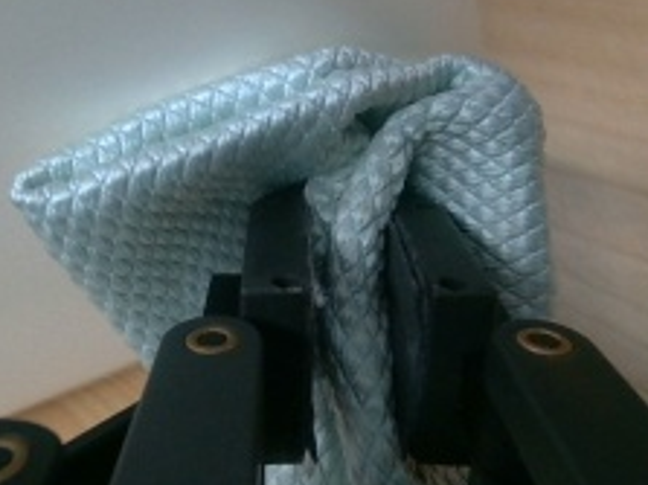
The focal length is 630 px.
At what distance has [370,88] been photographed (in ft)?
0.309

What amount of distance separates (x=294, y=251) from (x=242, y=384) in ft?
0.080

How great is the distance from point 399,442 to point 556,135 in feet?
0.336

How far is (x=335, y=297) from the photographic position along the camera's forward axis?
9.1cm

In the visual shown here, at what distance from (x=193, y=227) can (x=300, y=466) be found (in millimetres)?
38

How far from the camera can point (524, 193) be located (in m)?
0.100

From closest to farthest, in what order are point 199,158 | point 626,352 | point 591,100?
1. point 199,158
2. point 626,352
3. point 591,100

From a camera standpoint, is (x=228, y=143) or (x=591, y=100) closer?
(x=228, y=143)

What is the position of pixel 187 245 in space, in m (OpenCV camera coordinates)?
(-0.021, 0.000, 0.097)

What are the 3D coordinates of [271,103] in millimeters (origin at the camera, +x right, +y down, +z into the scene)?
(-8, -21, 94)

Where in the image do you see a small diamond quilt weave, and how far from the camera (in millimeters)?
(201, 196), 93 millimeters

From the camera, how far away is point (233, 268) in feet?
0.346

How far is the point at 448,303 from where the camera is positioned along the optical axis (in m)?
0.076

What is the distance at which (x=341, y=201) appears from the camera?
0.315 ft

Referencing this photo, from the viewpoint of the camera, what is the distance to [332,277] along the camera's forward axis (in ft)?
0.301

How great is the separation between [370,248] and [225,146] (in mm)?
26

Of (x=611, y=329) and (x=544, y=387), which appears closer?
(x=544, y=387)

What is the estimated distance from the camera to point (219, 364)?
0.068 metres
